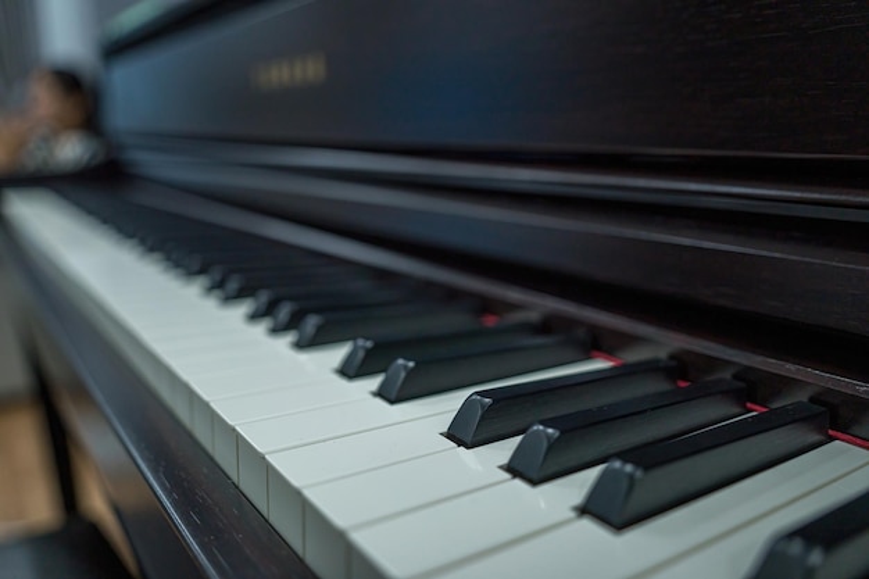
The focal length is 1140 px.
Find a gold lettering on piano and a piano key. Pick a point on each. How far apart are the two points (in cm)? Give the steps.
Gold lettering on piano: at (289, 72), depth ≈ 76.1 cm
Piano key: at (342, 426), depth ≈ 40.1 cm
Gap in the image plane ≈ 20.3 cm
Depth gap = 76.1 − 40.1 = 36.0 cm
Total distance = √(gap in the image plane² + depth gap²) = √(20.3² + 36.0²) = 41.3 cm
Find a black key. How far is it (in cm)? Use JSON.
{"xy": [701, 464], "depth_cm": 35.6}
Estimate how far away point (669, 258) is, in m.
0.46
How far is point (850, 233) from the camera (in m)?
0.41
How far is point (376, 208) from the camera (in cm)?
66.2
